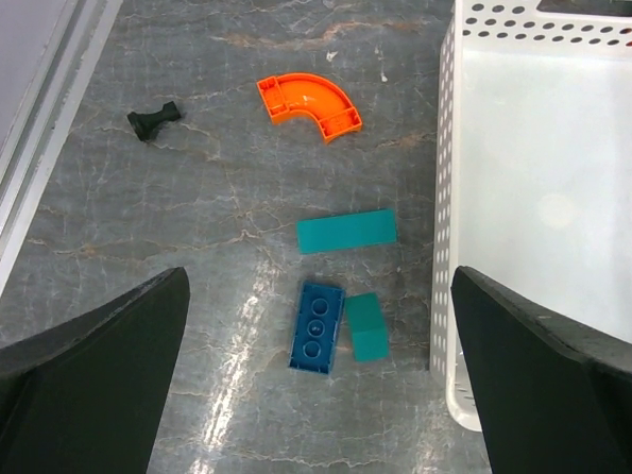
Horizontally, the white basket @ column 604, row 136 is offset from the gripper to the right.
The orange curved block lies ahead of the gripper tips, along the gripper axis, by 23.0 cm.
The approach-axis offset between the TCP and the white basket is 20.7 cm.
Relative to the jaws, the side-to-side position of the orange curved block is 1.9 cm left.
